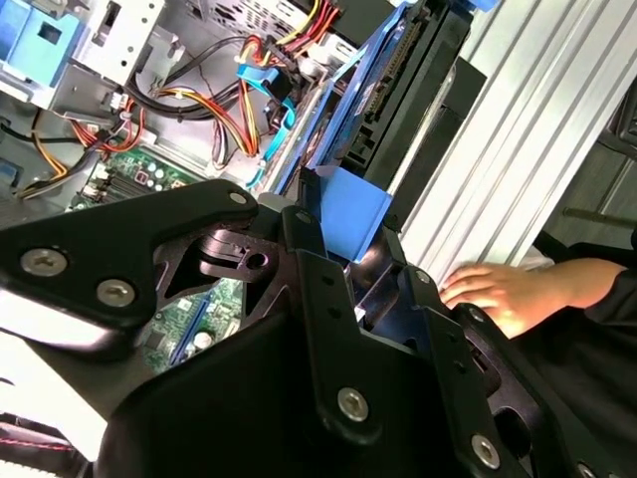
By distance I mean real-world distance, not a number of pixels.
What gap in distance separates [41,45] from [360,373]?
27.6 cm

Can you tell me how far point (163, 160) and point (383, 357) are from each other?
383 mm

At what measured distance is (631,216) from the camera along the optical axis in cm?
142.4

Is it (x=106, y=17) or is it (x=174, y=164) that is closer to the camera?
(x=106, y=17)

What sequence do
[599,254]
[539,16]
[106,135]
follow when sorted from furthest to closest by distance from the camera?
[599,254]
[539,16]
[106,135]

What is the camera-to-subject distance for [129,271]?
0.070 metres

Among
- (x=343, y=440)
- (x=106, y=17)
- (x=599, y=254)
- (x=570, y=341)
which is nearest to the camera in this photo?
(x=343, y=440)

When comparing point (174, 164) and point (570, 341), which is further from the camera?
point (570, 341)

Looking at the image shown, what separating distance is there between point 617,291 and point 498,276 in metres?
0.219

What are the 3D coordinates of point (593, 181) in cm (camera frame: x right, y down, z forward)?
(106.5, -21.2, 150.0)

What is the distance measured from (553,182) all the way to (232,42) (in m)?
0.443

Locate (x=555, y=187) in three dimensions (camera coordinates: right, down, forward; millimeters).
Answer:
(324, -67, 529)

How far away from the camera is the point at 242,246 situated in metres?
0.109

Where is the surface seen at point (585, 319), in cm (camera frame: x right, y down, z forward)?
(41.9, 12.8, 60.7)

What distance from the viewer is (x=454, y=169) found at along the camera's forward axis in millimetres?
495

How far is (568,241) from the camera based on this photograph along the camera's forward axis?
1541mm

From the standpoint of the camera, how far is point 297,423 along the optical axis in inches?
2.56

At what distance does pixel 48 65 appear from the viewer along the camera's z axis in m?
0.237

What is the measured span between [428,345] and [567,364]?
62.6cm

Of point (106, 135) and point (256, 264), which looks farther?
point (106, 135)

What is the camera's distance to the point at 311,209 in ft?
0.433

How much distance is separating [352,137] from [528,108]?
450 mm

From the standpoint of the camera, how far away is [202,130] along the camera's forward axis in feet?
1.379
